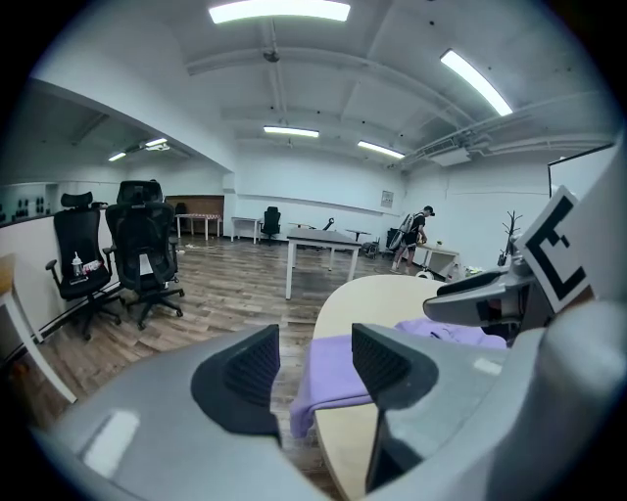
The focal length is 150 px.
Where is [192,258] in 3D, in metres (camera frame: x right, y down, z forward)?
(-2.349, 0.114, 2.349)

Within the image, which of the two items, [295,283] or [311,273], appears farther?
[311,273]

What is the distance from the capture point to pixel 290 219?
4.606 m

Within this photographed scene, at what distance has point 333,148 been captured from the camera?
12.349 feet

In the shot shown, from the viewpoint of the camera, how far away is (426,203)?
11.745 ft

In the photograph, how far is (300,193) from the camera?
14.327 ft

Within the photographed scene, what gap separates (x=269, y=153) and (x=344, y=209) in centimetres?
295.7

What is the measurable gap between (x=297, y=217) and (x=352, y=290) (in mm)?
4354

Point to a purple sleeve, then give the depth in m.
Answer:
[337,377], 0.183 m

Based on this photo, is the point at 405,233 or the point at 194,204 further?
the point at 194,204

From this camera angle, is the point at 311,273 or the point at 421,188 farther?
the point at 421,188

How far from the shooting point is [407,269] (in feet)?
9.759

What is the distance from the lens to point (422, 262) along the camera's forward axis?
370.5 cm

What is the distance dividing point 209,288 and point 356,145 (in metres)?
4.820

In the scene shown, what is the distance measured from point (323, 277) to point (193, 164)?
547.7 cm

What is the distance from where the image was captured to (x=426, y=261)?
264.5cm

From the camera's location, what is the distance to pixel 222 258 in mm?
2628

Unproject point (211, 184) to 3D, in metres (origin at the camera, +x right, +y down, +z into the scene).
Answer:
(-3.358, -2.204, 3.931)
